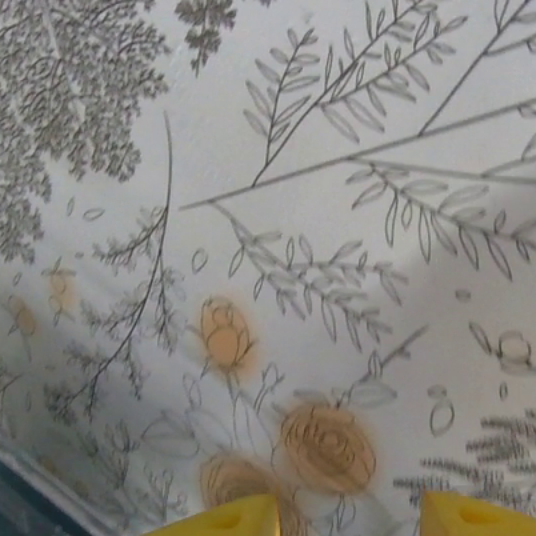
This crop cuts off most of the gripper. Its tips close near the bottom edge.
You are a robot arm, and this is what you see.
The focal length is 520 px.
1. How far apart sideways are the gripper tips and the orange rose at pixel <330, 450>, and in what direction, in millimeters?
4 millimetres left.
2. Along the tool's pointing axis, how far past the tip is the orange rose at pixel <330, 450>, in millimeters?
36 millimetres.
